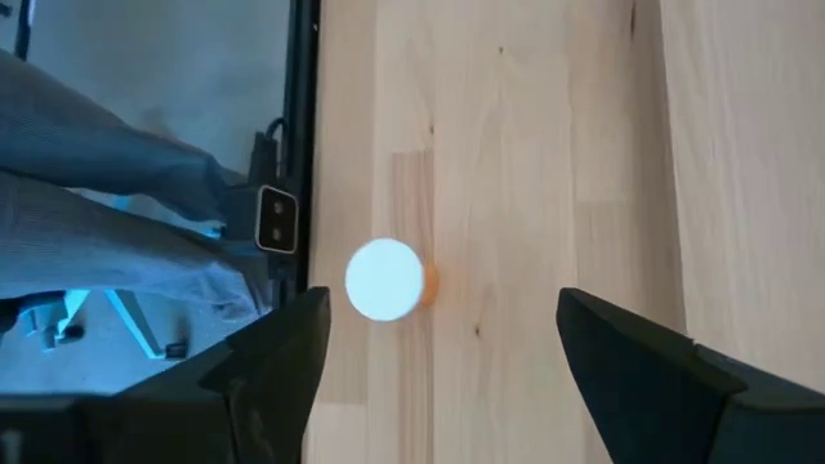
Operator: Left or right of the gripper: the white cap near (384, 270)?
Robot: left
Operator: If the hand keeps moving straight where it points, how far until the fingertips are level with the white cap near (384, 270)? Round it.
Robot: 0.12m
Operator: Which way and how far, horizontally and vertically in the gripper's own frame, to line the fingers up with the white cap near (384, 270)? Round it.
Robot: 0.03m to the left; 0.05m down
